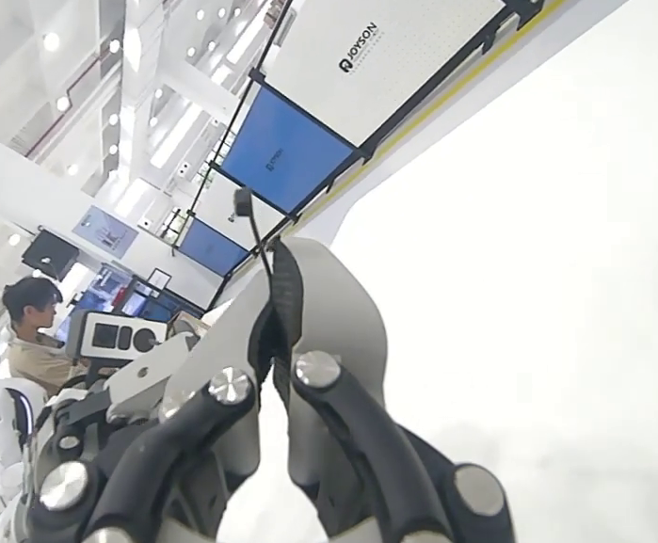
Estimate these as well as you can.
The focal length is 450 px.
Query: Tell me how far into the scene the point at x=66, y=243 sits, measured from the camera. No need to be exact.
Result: Estimated at 4693 millimeters.
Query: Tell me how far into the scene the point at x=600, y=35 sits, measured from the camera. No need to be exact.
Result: Maybe 397 millimeters.
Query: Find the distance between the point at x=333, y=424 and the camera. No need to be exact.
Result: 79 millimeters from the camera.
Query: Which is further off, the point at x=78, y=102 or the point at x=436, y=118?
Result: The point at x=78, y=102 is the more distant one.
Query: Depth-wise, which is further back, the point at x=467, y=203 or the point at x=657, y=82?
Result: Farther: the point at x=467, y=203
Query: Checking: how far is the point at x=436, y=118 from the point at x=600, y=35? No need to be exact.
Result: Best guess: 2219 millimeters.
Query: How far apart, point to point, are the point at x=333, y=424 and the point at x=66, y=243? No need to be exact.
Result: Looks like 5573 millimeters.
